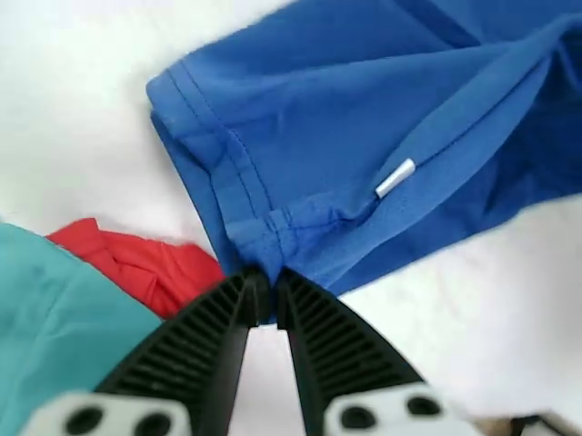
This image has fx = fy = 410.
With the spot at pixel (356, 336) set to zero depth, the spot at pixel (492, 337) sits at 153 millimetres.
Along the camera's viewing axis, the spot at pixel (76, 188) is 235 millimetres out.
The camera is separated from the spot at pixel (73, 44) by 209 millimetres.
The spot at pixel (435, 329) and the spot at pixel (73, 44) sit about 256 millimetres from each other.
